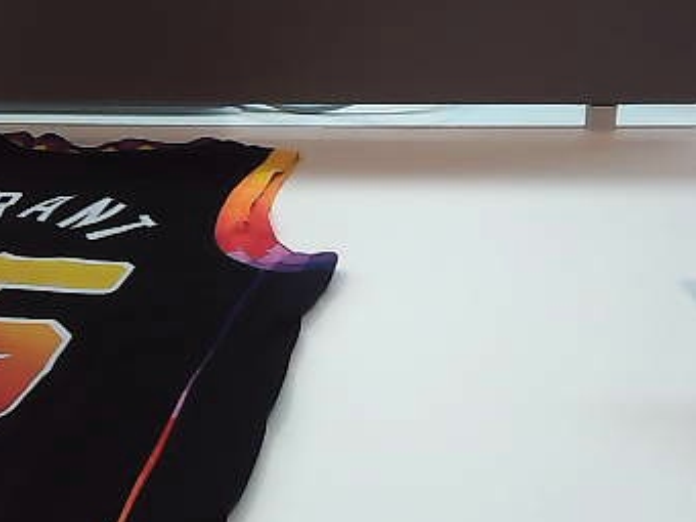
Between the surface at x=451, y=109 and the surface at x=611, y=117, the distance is 5.1 in.
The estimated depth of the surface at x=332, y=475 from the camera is 14.5 in.
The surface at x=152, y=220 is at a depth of 23.7 in.
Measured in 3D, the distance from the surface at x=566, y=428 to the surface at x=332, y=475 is 4.0 in.
